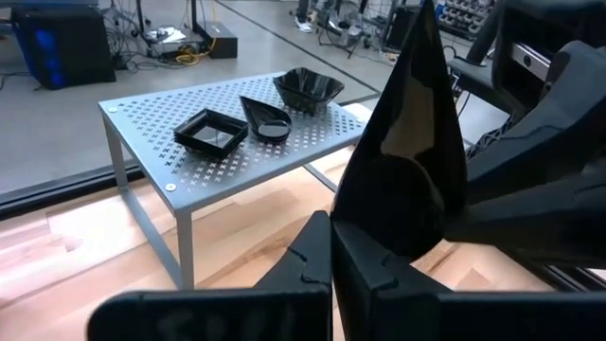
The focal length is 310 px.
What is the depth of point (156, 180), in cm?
30.9
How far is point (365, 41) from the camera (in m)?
4.24
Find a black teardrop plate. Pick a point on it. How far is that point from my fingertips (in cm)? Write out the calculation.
Where the fingertips would meet: at (334, 227), depth ≈ 11.0 cm
Black teardrop plate: at (270, 121), depth ≈ 41.1 cm
Forward = object depth - fingertip depth = 41.1 - 11.0 = 30.1 cm
Right of the fingertips ≈ -5.7 cm
Down from the fingertips ≈ -8.8 cm
Straight-line distance = sqrt(forward^2 + right^2 + down^2) = sqrt(30.1^2 + (-5.7)^2 + (-8.8)^2) = 31.9 cm
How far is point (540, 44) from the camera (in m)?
0.16
